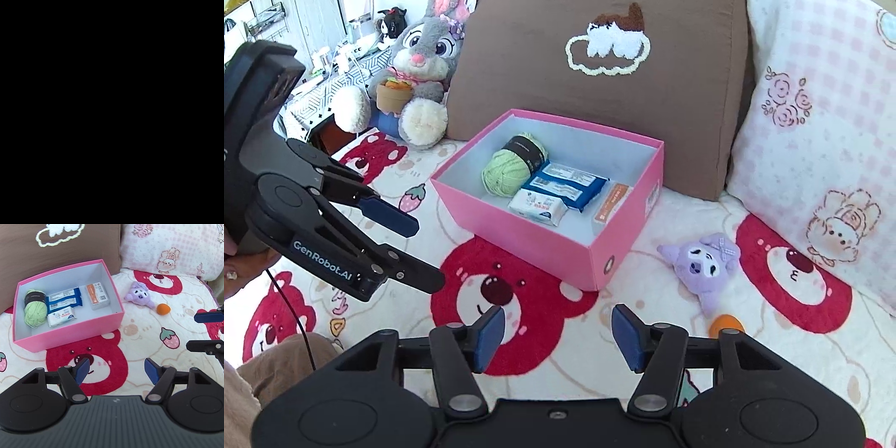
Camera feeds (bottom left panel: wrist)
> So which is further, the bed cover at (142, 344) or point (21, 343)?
The bed cover at (142, 344) is further.
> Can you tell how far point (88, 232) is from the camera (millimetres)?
It's about 283mm away.
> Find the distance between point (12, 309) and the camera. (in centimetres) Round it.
38cm from the camera.
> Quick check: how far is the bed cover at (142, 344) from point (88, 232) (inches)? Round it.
approx 15in
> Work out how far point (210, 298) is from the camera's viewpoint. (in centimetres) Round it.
It's about 47cm away.
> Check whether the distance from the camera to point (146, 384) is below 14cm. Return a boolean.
false
